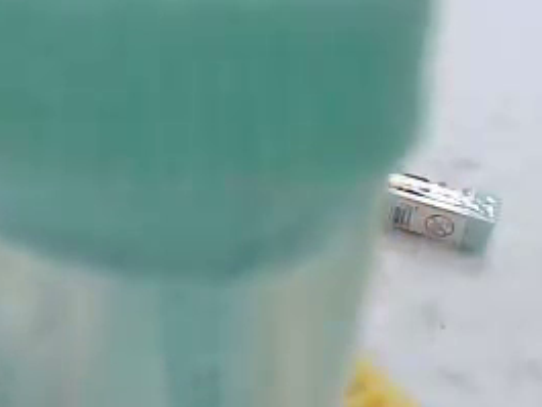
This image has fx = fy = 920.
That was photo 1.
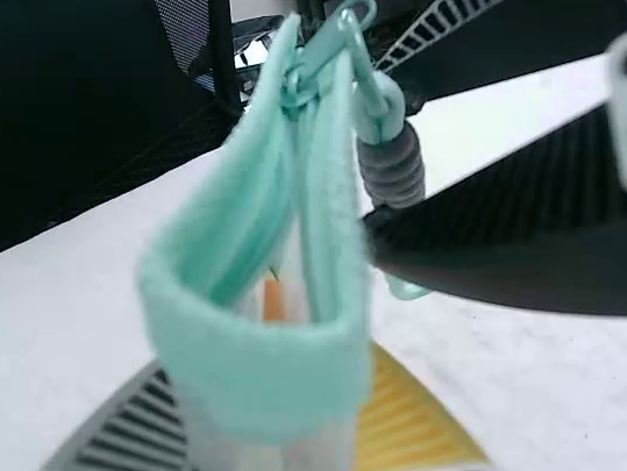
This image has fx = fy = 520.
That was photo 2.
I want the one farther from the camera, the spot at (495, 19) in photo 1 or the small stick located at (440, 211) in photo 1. spot at (495, 19) in photo 1
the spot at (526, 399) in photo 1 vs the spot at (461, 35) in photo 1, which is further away spot at (461, 35) in photo 1
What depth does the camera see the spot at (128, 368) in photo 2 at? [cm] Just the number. 34.7
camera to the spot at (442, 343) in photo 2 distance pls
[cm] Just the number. 30.0
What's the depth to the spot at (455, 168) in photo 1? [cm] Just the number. 37.2
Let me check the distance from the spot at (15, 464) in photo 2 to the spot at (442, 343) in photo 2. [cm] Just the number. 25.9
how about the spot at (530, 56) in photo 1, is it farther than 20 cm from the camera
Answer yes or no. yes
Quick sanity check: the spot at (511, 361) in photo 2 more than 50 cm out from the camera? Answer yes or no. no
